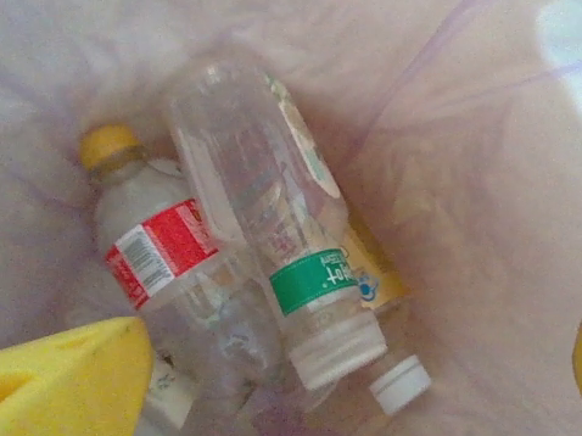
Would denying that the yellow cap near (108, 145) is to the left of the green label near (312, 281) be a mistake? yes
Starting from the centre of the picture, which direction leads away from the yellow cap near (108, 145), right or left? right
